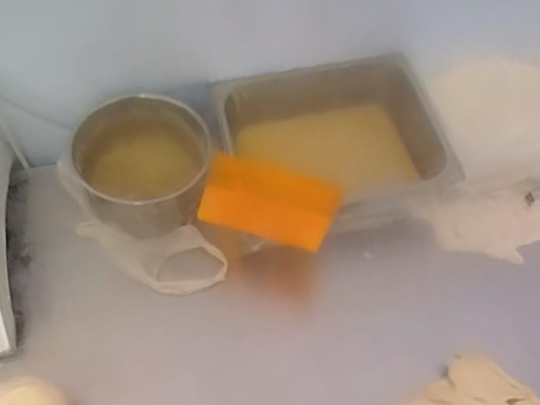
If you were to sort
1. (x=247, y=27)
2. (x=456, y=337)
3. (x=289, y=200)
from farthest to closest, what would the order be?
(x=247, y=27) > (x=456, y=337) > (x=289, y=200)

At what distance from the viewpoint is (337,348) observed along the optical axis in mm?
884

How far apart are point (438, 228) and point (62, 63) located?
62.0 cm

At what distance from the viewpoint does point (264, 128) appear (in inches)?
37.27

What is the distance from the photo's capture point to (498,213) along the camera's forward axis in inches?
34.34

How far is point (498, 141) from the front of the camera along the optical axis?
92.8cm

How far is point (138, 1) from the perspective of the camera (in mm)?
848

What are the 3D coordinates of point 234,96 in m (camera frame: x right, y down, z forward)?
(-0.057, -0.172, 0.904)

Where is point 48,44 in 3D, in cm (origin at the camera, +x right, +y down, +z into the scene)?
(-32.2, -23.0, 81.2)

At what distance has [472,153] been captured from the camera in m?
0.91

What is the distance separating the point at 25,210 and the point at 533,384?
2.599 feet

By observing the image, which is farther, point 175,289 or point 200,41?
point 200,41

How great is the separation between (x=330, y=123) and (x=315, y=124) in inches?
1.03

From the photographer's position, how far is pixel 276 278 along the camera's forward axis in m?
0.90

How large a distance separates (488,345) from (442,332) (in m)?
0.07

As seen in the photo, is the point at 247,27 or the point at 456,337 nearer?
the point at 456,337

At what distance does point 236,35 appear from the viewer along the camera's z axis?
91.3 centimetres

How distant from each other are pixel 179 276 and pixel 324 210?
0.24 m

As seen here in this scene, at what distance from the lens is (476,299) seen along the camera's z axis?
0.84m

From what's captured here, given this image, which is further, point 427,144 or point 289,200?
point 427,144

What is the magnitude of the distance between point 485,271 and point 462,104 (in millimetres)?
282

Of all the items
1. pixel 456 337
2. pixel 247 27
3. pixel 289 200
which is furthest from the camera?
pixel 247 27

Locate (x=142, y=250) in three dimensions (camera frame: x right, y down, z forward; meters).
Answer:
(-0.189, 0.072, 0.830)
